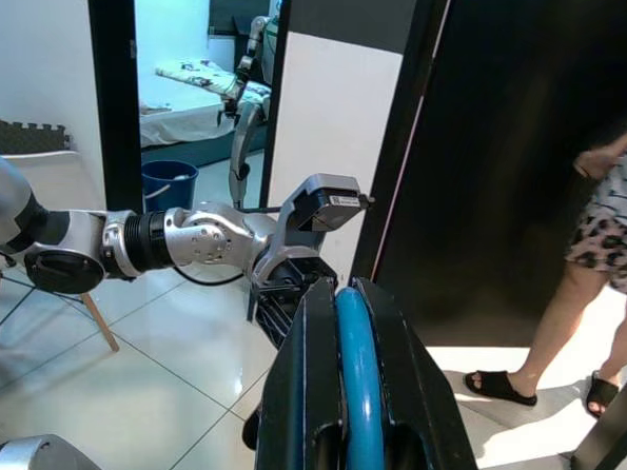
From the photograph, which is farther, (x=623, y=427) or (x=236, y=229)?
(x=623, y=427)

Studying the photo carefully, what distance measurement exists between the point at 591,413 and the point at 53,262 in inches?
61.69

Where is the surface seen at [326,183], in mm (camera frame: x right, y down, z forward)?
(10, -42, 352)

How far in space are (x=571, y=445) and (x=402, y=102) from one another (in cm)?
110.4

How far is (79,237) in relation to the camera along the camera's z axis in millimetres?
394

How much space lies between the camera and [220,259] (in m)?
0.415

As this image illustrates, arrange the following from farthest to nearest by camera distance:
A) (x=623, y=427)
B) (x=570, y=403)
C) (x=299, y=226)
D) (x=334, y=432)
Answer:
1. (x=570, y=403)
2. (x=623, y=427)
3. (x=299, y=226)
4. (x=334, y=432)

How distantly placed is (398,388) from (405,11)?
1.045 m

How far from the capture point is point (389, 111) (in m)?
1.043

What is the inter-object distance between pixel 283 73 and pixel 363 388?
1153 mm

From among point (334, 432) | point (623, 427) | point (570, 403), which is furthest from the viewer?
point (570, 403)

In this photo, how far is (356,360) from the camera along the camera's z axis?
75 mm

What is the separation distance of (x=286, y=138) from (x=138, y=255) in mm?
842

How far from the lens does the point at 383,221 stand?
1.186 m

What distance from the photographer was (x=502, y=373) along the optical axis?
133.8cm

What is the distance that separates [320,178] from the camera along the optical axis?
35.3 centimetres

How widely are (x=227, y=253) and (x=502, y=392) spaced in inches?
47.80

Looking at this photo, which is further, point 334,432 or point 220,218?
point 220,218

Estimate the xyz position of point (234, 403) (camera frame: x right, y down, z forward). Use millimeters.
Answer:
(-230, 488, 1234)

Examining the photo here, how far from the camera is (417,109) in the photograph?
1.059 m

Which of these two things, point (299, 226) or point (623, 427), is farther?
point (623, 427)

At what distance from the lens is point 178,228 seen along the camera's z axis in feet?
1.336

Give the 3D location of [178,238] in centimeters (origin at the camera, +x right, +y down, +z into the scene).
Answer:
(-12.8, 0.3, 40.4)
